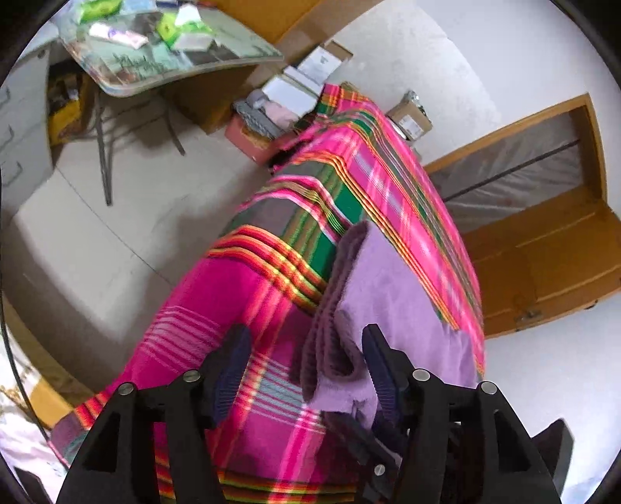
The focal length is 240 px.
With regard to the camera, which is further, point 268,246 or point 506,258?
point 506,258

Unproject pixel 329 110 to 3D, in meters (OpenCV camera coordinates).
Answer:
(0.047, -0.354, 0.470)

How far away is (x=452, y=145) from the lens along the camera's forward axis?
3.419ft

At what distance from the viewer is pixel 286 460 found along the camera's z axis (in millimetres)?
108

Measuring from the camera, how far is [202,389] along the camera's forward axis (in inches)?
2.80

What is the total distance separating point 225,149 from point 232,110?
0.614 feet

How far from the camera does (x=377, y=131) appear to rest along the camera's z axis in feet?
1.175

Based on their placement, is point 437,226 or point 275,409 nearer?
point 275,409

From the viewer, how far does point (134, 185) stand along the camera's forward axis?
64.9 centimetres

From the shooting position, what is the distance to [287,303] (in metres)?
0.143

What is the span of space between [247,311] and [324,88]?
22.75 inches

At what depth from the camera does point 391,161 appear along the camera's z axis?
14.51 inches

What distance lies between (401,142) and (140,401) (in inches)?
23.62

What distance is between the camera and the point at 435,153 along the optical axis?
1.123 m

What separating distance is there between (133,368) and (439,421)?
0.132 meters

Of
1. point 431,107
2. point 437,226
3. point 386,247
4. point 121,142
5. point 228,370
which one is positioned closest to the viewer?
point 228,370

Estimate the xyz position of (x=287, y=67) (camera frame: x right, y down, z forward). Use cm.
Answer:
(-9.8, -93.4, 85.5)

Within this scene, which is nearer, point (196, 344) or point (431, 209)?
point (196, 344)

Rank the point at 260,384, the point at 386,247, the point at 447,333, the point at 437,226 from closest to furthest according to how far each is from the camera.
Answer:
the point at 260,384 → the point at 386,247 → the point at 447,333 → the point at 437,226

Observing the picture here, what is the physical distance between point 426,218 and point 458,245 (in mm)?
279

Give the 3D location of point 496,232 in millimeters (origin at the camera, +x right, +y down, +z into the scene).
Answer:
(1397, -252, 1400)

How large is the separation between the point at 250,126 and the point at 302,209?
914 millimetres

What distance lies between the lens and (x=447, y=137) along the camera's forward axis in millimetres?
1027
